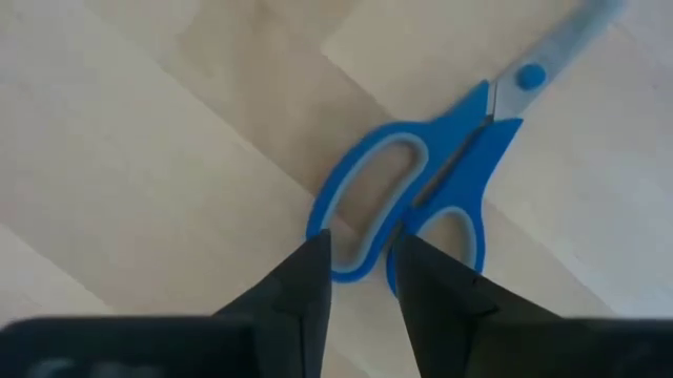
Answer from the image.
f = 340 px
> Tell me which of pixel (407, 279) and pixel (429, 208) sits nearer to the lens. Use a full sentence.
In this photo, of pixel (407, 279) and pixel (429, 208), the one closer to the camera is pixel (407, 279).
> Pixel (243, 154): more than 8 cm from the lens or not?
Yes.
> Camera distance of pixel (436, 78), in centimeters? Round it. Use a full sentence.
Along the camera's viewing axis, pixel (436, 78) is 14 cm out.
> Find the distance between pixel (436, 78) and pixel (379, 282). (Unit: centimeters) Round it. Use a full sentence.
The distance from pixel (436, 78) to pixel (379, 282) is 9 cm.
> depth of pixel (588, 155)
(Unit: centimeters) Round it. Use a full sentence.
In this image, the depth of pixel (588, 155) is roughly 14 cm.
